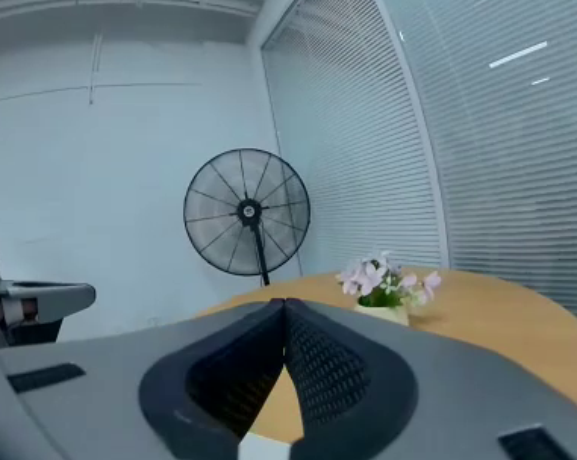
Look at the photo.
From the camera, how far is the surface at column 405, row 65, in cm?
Roughly 69.1 cm
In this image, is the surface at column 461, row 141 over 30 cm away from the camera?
Yes
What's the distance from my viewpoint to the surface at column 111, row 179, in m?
Roughly 1.289 m
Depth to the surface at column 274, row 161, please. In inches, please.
Roughly 52.5 in
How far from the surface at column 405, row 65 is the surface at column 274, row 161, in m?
Roughly 0.872 m
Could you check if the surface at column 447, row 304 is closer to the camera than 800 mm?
Yes
